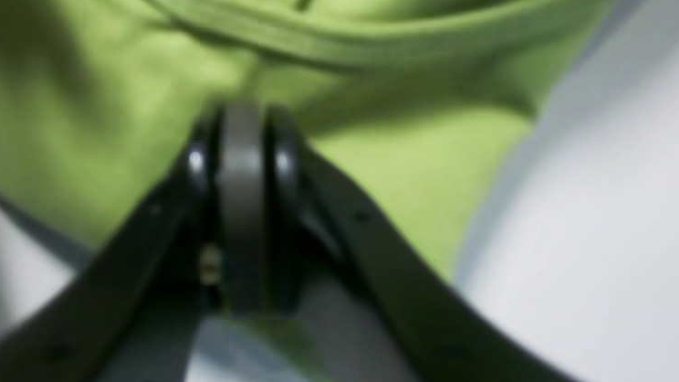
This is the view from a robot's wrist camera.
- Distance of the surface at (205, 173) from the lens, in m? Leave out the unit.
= 0.092
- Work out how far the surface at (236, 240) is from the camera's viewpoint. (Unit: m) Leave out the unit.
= 0.091
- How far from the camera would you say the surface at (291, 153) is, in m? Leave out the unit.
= 0.095
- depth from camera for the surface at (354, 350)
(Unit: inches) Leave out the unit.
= 3.0
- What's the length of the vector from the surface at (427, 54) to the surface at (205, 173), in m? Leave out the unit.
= 0.095
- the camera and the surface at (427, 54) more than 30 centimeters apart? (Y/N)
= N
